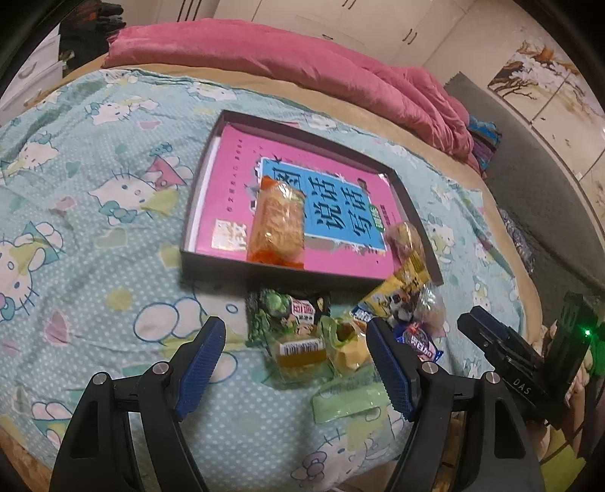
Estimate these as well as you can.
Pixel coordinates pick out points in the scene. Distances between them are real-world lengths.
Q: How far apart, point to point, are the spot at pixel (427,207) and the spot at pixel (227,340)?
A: ~429 mm.
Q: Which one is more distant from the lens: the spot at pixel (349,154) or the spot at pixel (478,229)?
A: The spot at pixel (478,229).
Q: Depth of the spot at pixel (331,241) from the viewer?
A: ~252 mm.
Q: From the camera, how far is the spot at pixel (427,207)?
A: ~409 mm.
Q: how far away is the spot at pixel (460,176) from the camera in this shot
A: ~779 mm.
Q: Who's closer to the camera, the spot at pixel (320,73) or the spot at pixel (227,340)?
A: The spot at pixel (227,340).
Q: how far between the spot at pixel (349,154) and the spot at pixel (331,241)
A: ~185 mm.
